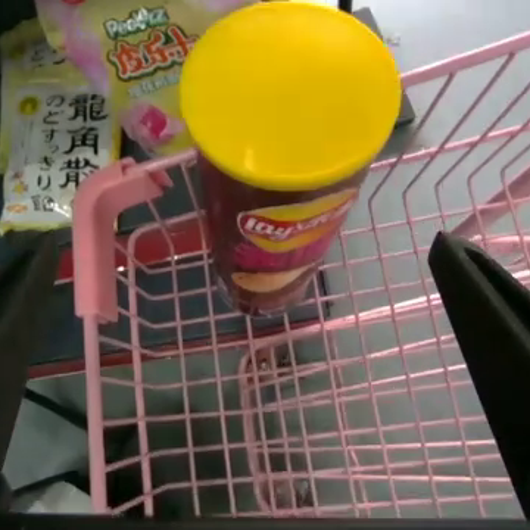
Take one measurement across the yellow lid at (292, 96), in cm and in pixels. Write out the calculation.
Actual size ≈ 6.7 cm
Edges: (180, 96), (401, 96)
Apparent size = 401 - 180 = 221 px
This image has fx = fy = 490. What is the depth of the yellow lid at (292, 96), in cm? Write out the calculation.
Depth = focal length · actual size / apparent size = 490 · 6.7 / 221 = 14.9 cm
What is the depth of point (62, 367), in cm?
92.8
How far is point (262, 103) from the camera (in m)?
0.149
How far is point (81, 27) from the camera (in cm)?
36.3
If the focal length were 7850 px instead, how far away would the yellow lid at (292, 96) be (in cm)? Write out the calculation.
Depth = focal length · actual size / apparent size = 7850 · 6.7 / 221 = 238.0 cm
